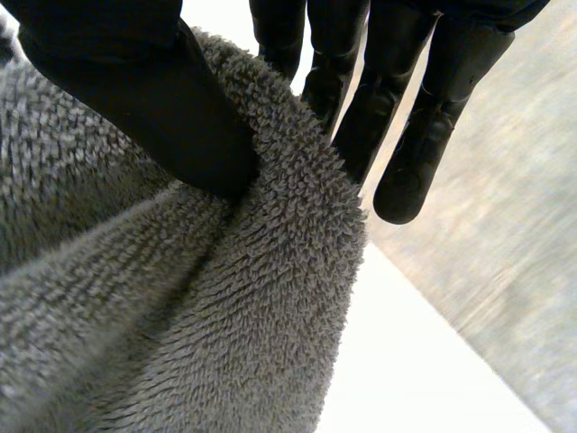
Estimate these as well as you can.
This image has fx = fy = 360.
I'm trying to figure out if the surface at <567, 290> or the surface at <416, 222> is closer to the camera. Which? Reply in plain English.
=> Should be the surface at <567, 290>.
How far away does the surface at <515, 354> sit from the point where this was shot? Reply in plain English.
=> The depth is 50.8 centimeters.
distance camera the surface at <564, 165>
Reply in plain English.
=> Maybe 49.9 centimeters.
